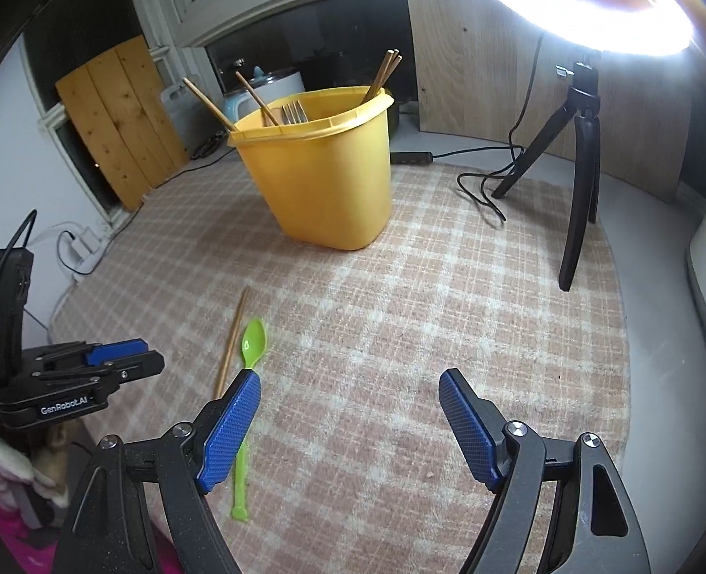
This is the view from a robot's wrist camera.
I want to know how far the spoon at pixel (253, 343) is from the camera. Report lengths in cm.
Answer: 23.2
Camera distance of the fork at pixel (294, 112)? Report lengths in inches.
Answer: 10.5
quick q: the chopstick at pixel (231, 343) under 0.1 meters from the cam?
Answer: No.
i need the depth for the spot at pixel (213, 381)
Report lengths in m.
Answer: 0.221
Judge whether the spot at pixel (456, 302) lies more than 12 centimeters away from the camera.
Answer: Yes.
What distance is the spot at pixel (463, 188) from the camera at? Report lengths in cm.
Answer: 31.9
